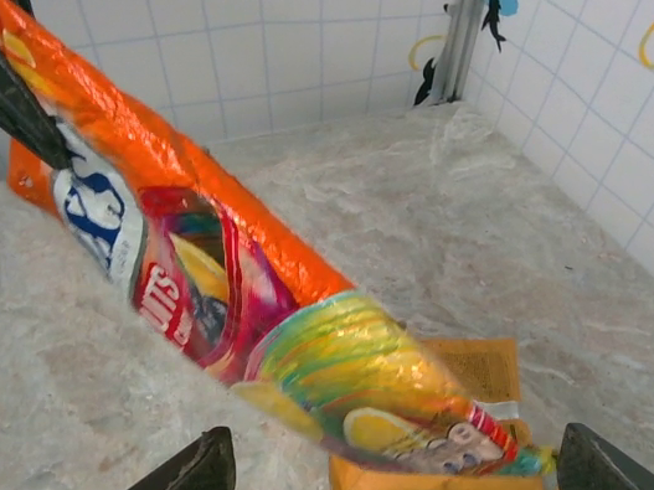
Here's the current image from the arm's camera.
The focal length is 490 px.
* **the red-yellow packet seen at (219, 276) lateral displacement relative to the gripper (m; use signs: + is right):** -0.039
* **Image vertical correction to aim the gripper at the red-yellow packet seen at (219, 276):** up
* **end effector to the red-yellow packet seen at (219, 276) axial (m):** 0.024
